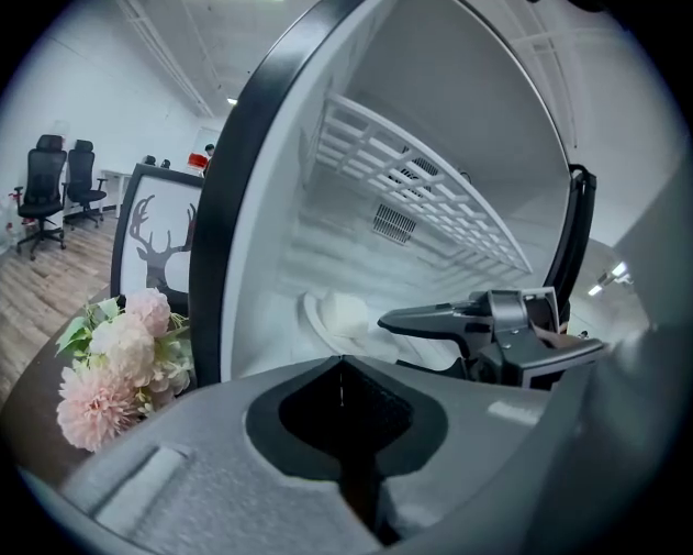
Checking: how far is the plate near [324, 318] from my camera right now, in cm? A rough figure will do. Return JSON. -> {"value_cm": 20}
What's the range from the camera to pixel [426, 344], in cm? A rough figure will do. Return JSON. -> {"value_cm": 29}
How far off is pixel [473, 337] from whoever took this picture, in cm? A rough figure will do. Return JSON. -> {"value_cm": 13}
What distance is pixel [467, 220] from the camera at, in cm? A rough figure will do. Return JSON. -> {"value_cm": 17}
